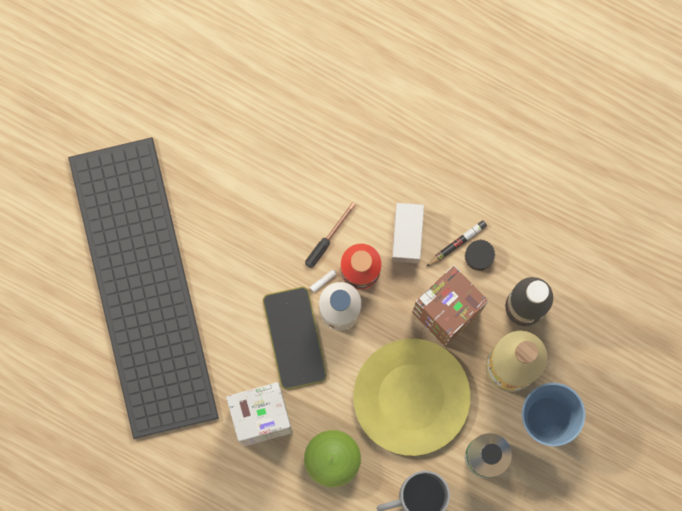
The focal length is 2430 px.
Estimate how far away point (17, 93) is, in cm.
366.9
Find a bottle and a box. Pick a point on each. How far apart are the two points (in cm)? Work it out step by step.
Bottle: pixel (361, 266), depth ≈ 351.8 cm
Box: pixel (259, 414), depth ≈ 340.5 cm
Gap in the image plane ≈ 25.1 cm
Depth gap = 351.8 − 340.5 = 11.3 cm
Total distance = √(gap in the image plane² + depth gap²) = √(25.1² + 11.3²) = 27.5 cm
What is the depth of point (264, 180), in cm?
365.5
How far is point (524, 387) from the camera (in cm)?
354.3
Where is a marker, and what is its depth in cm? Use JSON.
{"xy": [458, 242], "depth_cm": 363.3}
